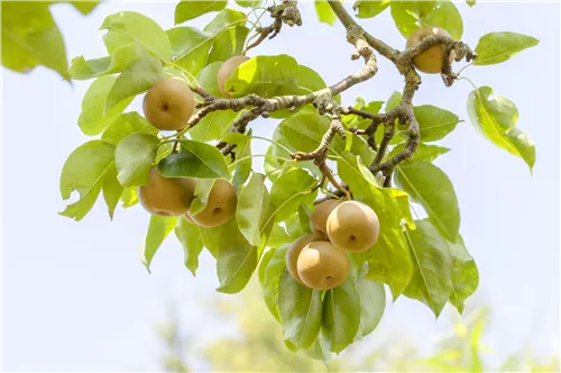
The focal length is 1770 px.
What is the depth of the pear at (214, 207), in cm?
179.1
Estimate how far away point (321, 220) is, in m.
1.823
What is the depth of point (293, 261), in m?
1.840
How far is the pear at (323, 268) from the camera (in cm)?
179.2
